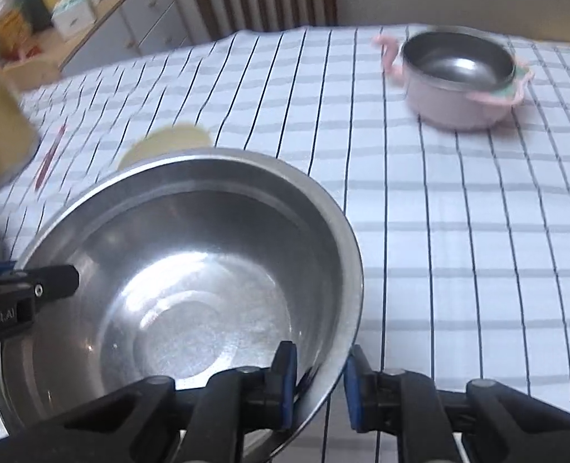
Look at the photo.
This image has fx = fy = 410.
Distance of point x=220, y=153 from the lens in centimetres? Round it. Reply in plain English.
Point x=220, y=153 sits 20 centimetres from the camera.
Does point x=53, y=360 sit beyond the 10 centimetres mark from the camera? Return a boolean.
true
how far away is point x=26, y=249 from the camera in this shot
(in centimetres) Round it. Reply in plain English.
Point x=26, y=249 sits 18 centimetres from the camera.
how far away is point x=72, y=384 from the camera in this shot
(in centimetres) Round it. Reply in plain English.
The distance between the lens and point x=72, y=384 is 17 centimetres.
